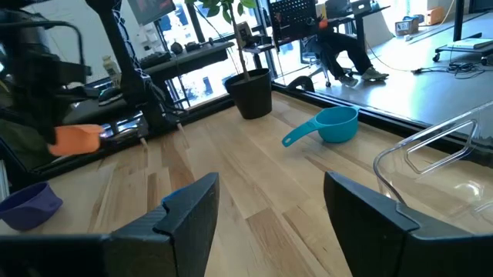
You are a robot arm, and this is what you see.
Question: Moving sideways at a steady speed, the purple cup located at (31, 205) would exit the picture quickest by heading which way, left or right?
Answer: Left.

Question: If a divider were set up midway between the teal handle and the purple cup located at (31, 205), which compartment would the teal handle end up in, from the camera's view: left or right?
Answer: Right.

